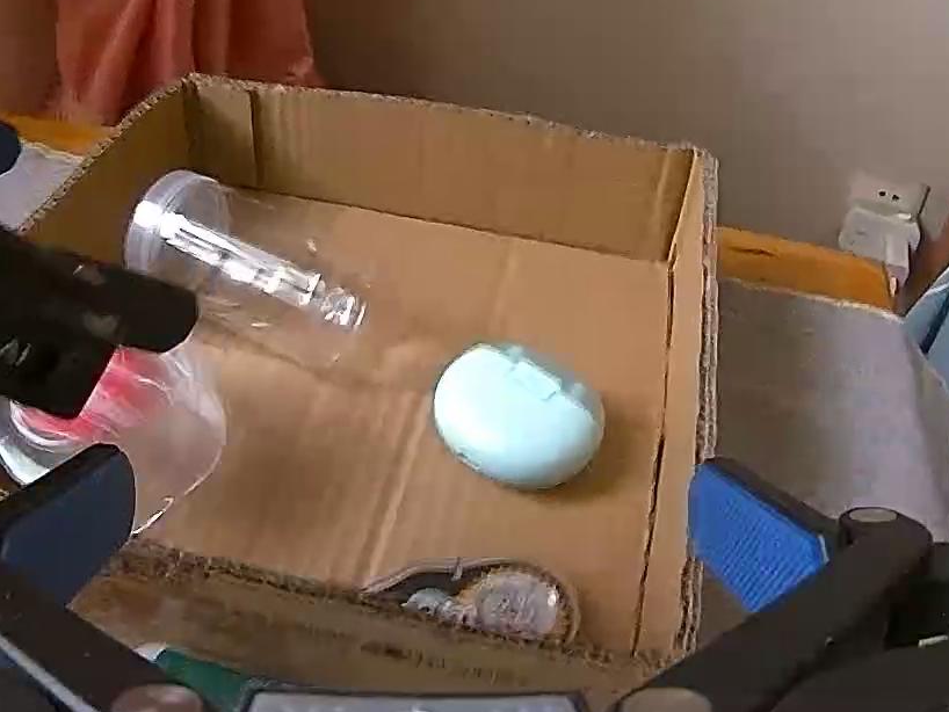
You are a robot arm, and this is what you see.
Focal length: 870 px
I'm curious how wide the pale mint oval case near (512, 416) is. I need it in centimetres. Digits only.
5.9
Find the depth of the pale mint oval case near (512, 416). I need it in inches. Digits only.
11.2
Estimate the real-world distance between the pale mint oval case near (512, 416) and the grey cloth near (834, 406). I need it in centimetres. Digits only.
16.1
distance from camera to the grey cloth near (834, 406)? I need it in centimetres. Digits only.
34.1
